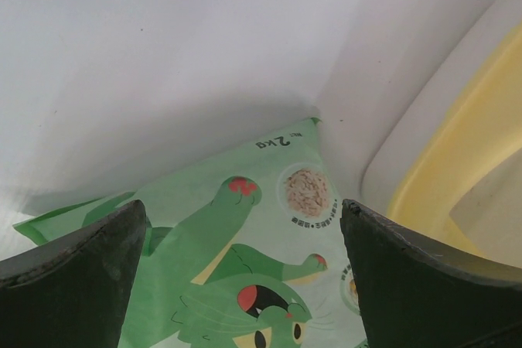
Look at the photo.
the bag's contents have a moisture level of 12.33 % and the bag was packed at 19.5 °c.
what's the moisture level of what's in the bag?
the moisture level is 12.33 %.
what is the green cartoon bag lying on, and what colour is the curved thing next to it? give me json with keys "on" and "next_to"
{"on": "white surface", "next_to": "yellow and white curved object"}
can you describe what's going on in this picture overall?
a green bag with a cartoon animal printed on it lies on a white surface, with its print upside down from this view. a curved yellow and white object is at the right edge, and two dark gripper fingers come in from the bottom corners.
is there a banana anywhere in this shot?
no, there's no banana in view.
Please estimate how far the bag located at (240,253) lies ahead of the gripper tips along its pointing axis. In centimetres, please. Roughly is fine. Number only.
1
